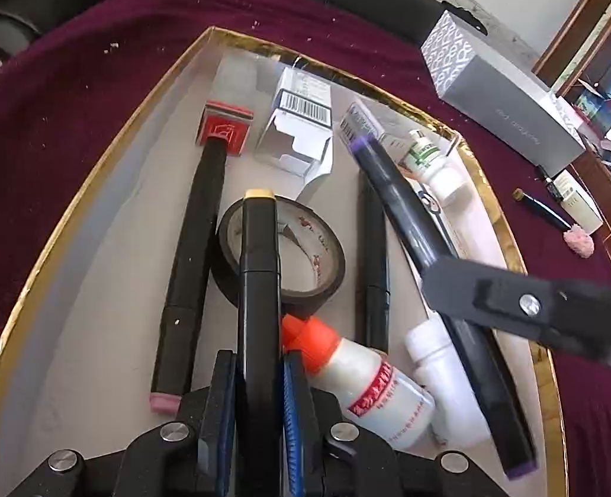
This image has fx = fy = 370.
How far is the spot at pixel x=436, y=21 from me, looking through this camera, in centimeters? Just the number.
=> 130.4
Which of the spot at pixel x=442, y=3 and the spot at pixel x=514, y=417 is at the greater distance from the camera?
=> spot at pixel x=442, y=3
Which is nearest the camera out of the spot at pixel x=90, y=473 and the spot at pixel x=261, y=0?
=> spot at pixel x=90, y=473
